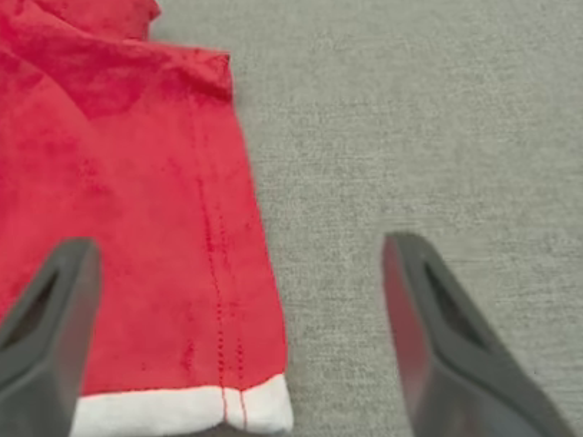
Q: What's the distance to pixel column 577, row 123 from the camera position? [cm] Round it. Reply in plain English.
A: That's 27 cm.
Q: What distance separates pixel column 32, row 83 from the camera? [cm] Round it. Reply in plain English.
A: The depth is 24 cm.
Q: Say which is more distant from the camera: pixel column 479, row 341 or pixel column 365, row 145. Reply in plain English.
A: Pixel column 365, row 145.
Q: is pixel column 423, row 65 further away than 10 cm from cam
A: Yes.
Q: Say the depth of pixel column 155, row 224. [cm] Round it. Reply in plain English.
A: Looks like 22 cm.
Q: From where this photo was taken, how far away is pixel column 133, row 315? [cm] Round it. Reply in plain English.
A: About 19 cm from the camera.
